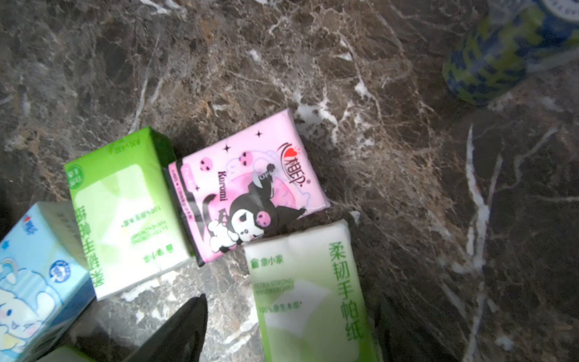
Am I right that the surface at (126, 285) is closer to the camera than the surface at (330, 57), or not?
Yes.
Am I right that the surface at (54, 322) is closer to the camera than the surface at (340, 348), or not?
No.
Am I right that the surface at (408, 115) is closer to the camera than the green-and-white pack at (309, 301), or not?
No.
